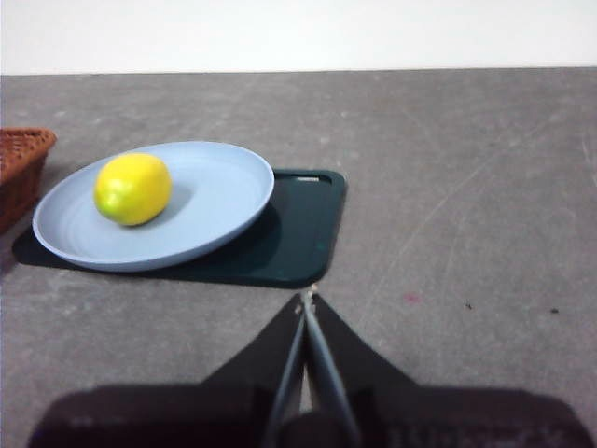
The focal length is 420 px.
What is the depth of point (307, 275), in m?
0.306
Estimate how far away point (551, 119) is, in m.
0.506
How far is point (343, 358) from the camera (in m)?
0.089
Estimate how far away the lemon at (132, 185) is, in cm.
35.6
